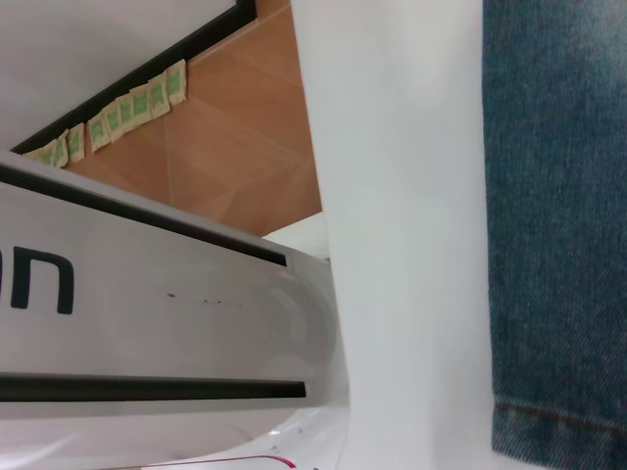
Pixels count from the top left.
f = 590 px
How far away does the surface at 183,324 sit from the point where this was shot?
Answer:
492 mm from the camera.
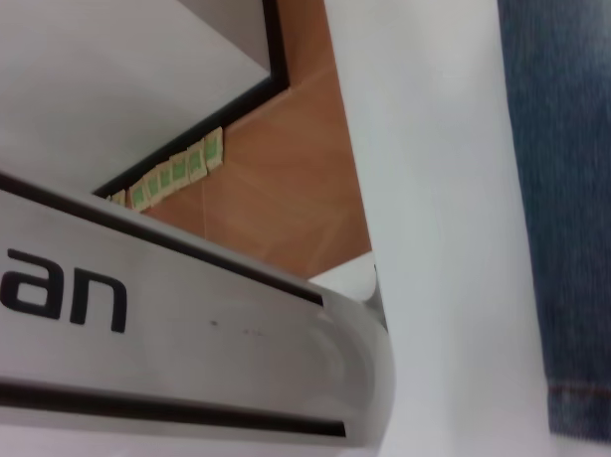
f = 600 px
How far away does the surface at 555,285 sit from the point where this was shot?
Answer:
255 mm from the camera.
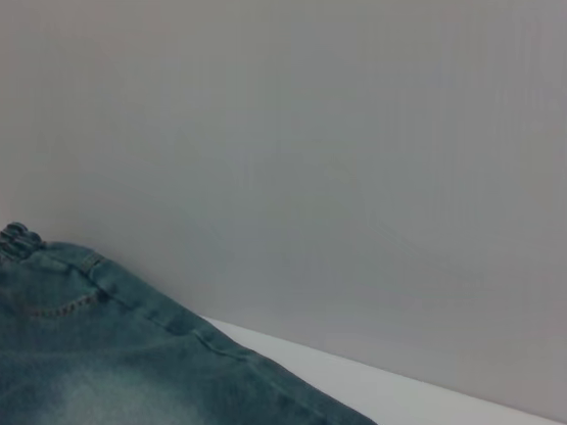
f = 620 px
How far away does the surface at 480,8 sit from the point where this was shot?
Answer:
328 mm from the camera.
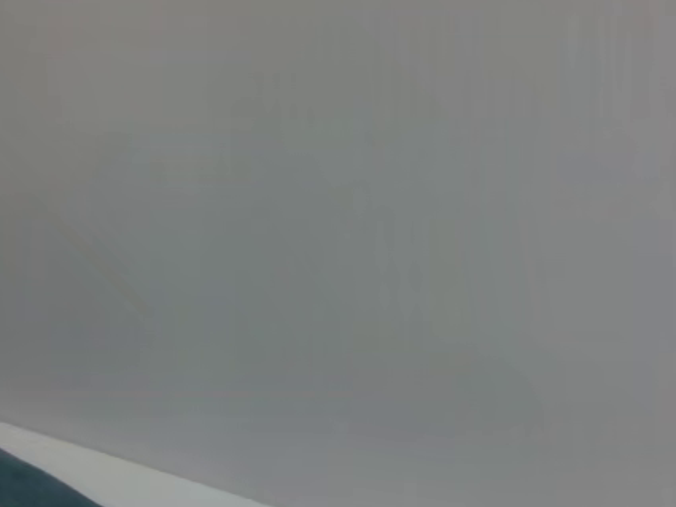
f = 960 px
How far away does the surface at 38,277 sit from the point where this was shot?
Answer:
466 mm from the camera.
